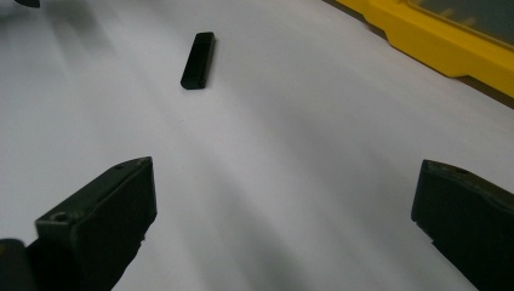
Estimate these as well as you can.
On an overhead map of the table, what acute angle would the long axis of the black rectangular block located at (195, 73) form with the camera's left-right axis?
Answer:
84°
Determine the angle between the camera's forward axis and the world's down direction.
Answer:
33°
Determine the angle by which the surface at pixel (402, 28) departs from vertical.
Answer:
0°
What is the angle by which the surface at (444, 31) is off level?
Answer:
9°
